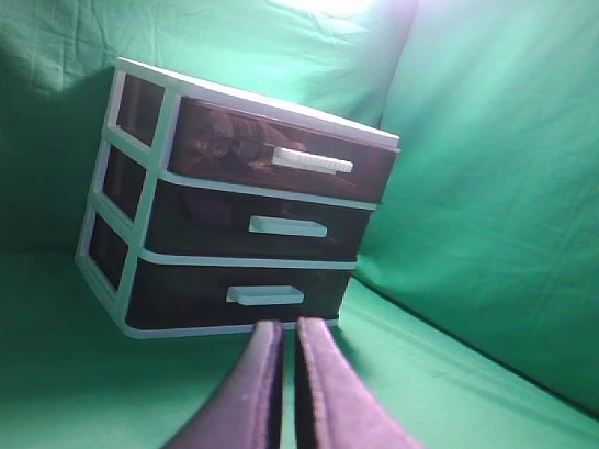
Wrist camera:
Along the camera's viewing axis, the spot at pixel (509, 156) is 82.4 cm out.
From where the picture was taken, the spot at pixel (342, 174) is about 69.5 cm away.
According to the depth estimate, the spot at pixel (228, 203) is 61.2 cm from the camera.
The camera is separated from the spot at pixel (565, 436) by 68.1 cm.
